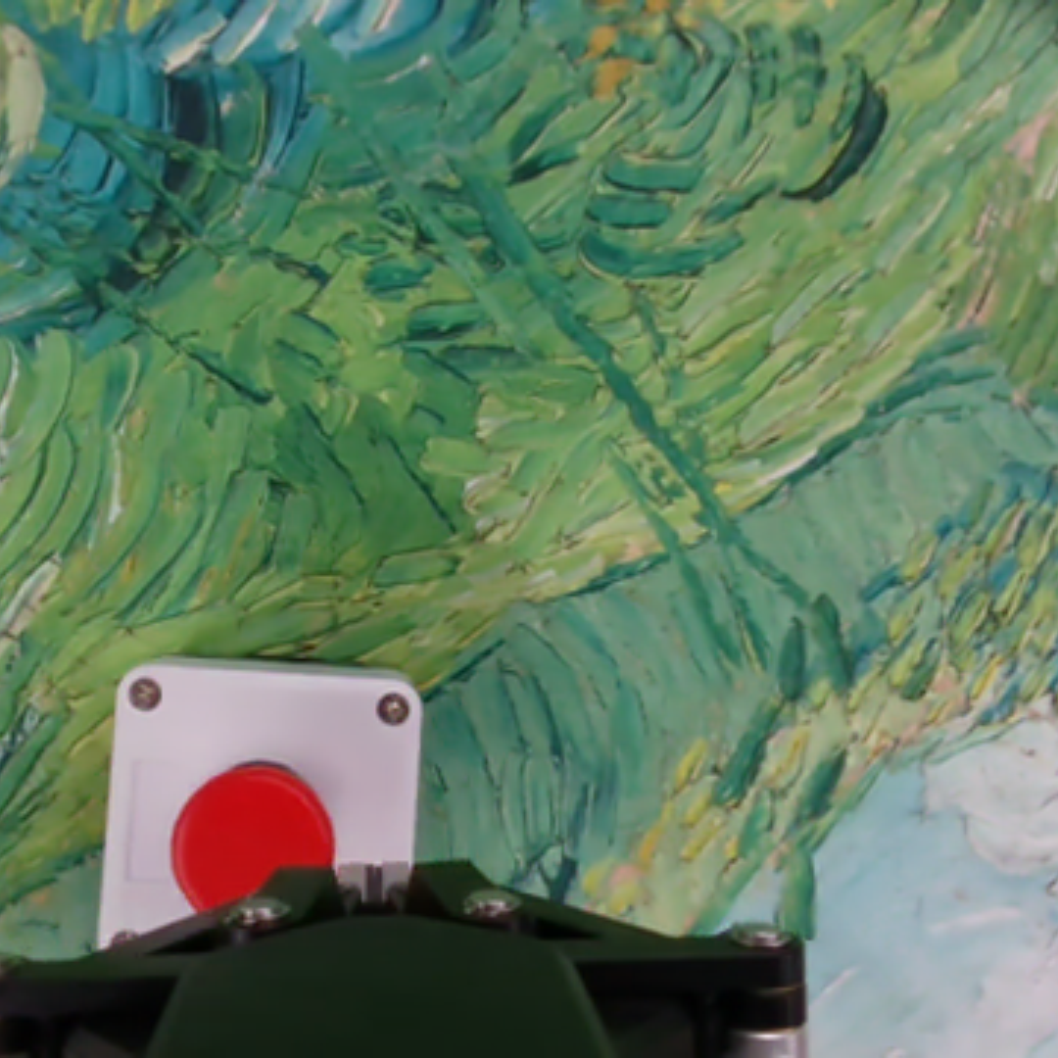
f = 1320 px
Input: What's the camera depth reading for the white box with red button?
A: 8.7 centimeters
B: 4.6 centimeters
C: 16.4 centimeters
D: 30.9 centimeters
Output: D
